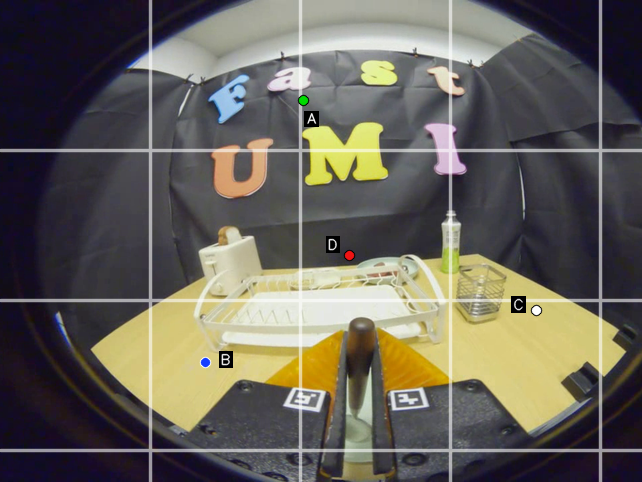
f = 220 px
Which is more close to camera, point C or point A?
Point C.
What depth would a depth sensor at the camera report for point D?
87.3 cm.
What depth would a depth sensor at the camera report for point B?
26.4 cm.
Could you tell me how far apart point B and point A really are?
110.1 cm.
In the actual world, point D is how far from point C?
71.2 cm.
